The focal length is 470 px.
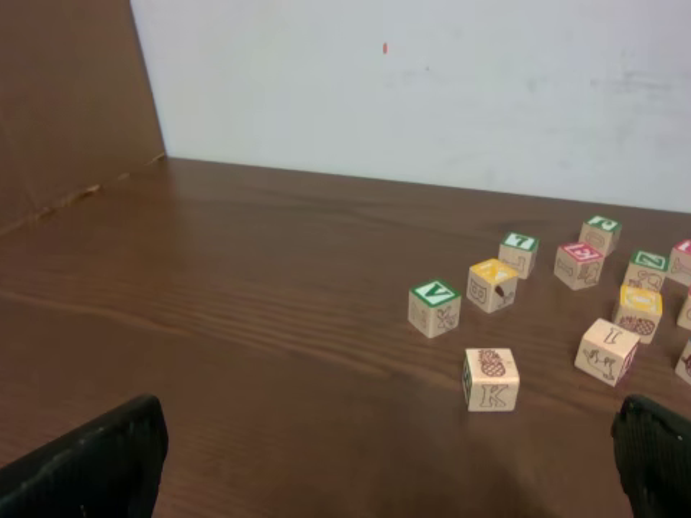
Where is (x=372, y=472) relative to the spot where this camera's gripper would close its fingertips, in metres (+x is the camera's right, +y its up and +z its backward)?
(0.008, -0.089, -0.172)

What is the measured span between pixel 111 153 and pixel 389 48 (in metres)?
0.394

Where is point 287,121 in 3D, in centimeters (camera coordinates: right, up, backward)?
(-7.8, 18.9, -65.1)

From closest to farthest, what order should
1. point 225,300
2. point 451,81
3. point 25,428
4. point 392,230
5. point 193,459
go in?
point 193,459 < point 25,428 < point 225,300 < point 392,230 < point 451,81

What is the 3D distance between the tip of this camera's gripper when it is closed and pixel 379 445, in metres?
0.204

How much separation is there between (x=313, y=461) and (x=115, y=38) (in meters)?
0.610

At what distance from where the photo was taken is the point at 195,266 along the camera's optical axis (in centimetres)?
46.7

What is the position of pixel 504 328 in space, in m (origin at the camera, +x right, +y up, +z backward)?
(0.128, -0.056, -0.366)

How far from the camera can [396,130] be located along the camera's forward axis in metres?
0.603

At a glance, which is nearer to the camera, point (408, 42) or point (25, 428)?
point (25, 428)

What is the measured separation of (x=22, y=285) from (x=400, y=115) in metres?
0.443

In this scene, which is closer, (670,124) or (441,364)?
(441,364)

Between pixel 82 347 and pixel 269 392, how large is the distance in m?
0.158

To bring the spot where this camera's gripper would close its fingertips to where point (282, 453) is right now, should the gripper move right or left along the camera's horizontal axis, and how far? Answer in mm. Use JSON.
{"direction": "left", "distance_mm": 44}

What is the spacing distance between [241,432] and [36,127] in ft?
1.516

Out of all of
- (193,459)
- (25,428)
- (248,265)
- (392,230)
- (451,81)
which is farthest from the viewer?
(451,81)

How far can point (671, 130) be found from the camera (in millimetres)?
492

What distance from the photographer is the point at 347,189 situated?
620 millimetres

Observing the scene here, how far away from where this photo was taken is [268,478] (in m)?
0.269

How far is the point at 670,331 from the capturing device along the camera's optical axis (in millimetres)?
351

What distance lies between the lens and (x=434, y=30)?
1.740 feet

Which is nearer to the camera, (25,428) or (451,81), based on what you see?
(25,428)

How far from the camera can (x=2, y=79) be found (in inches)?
20.42

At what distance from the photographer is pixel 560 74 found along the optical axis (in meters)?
0.506

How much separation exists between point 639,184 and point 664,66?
0.439ft

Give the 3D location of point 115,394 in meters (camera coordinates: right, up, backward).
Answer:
(-0.155, -0.092, -0.330)

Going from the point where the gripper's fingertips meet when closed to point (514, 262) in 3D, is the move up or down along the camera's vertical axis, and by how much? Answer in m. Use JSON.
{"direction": "up", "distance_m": 0.031}
